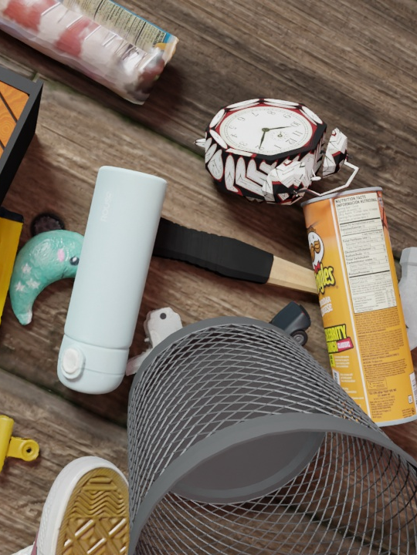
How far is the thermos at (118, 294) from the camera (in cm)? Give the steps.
Edge pixels: (134, 171), (86, 393)
Physical size across the line of sight ≈ 21.2 cm
Size in pixels = √((134 - 86)² + (393 - 171)²) = 227 px
Focal length ≈ 710 px
Distance = focal length · physical size / size in pixels = 710 · 21.2 / 227 = 66.3 cm
